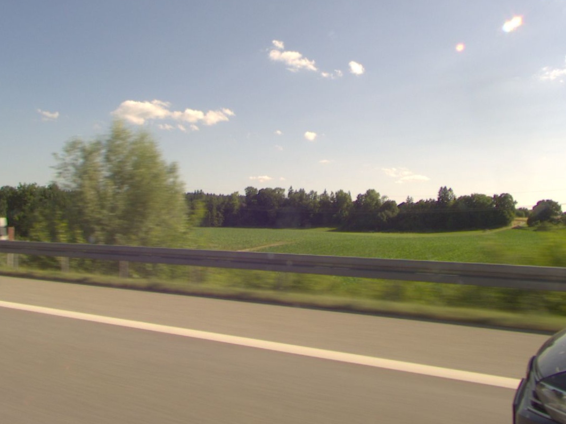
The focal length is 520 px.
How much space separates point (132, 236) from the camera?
18.9 m

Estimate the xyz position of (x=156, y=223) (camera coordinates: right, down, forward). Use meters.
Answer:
(-4.75, 0.41, 19.13)

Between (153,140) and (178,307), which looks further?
(153,140)

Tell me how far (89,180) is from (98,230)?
243cm

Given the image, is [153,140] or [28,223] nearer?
[28,223]

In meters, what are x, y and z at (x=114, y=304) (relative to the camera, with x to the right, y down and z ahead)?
(-2.73, 1.43, 8.26)

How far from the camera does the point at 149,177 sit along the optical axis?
18.4 metres

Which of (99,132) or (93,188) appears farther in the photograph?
(99,132)

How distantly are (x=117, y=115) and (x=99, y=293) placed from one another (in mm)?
12303

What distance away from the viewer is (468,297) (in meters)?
10.7

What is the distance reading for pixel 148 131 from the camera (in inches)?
831

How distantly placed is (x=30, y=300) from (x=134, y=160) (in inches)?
472

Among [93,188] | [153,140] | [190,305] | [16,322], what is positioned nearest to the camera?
[16,322]

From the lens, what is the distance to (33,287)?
9.82m

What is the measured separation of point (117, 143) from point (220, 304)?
42.5ft

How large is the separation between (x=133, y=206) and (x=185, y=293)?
9.45 meters

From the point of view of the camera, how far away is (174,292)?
9468 mm

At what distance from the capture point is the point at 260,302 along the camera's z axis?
8443 mm

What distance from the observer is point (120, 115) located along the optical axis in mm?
20319

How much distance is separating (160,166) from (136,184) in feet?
4.18

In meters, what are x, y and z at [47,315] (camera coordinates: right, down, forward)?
(-3.38, 1.42, 7.31)

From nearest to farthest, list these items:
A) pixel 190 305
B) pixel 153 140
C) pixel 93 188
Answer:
pixel 190 305
pixel 93 188
pixel 153 140

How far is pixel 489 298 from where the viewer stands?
1121 centimetres
